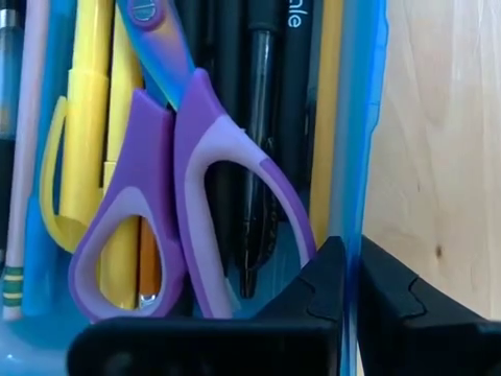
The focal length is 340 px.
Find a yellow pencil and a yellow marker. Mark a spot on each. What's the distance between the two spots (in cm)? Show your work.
Yellow pencil: pixel (118, 262), depth ≈ 10.6 cm
Yellow marker: pixel (81, 110), depth ≈ 10.7 cm
Difference in the image plane ≈ 5.0 cm
Depth difference = 10.7 - 10.6 = 0.1 cm
Total distance = sqrt(difference in the image plane^2 + depth difference^2) = sqrt(5.0^2 + 0.1^2) = 5.0 cm
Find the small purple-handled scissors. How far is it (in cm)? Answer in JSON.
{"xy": [171, 149], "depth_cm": 10.1}
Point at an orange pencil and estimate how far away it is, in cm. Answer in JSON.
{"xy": [148, 254], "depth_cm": 10.6}
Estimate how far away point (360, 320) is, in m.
0.081
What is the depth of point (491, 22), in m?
0.117
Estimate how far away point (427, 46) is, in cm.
11.7
